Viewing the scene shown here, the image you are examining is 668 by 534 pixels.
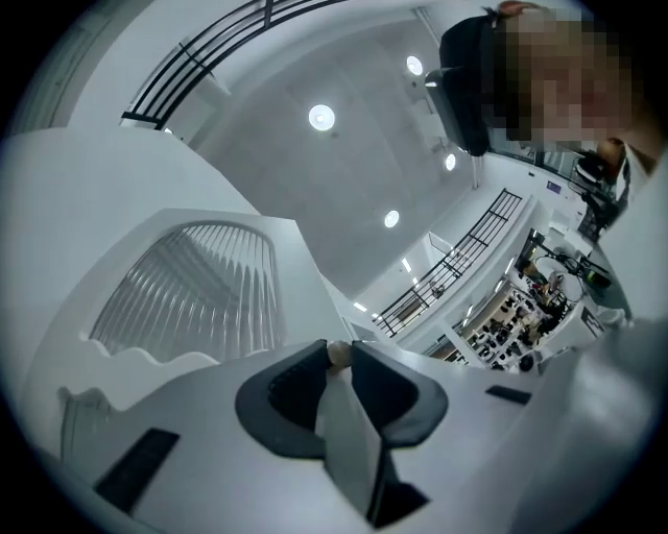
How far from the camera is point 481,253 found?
3485mm

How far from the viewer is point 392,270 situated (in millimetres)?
6241

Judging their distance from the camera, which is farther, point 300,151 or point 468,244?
point 468,244

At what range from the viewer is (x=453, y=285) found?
139.30 inches

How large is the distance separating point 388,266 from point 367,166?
3.895 meters

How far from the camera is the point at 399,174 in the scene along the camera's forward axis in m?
4.519

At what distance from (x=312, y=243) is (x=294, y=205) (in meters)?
1.368

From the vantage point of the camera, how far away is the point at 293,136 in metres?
3.175

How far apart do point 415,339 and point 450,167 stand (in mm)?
6166

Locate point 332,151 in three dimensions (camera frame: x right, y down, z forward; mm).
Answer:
(-82, -3043, 3688)

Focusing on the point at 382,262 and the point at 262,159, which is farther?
the point at 382,262

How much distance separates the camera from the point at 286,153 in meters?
3.388

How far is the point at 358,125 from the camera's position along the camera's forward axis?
3.400m

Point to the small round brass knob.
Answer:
(337, 357)

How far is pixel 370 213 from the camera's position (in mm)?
5066

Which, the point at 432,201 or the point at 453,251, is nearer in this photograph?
the point at 453,251

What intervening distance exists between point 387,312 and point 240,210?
17.629 feet

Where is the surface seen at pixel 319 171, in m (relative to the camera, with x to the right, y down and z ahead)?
(-0.424, -2.560, 3.922)
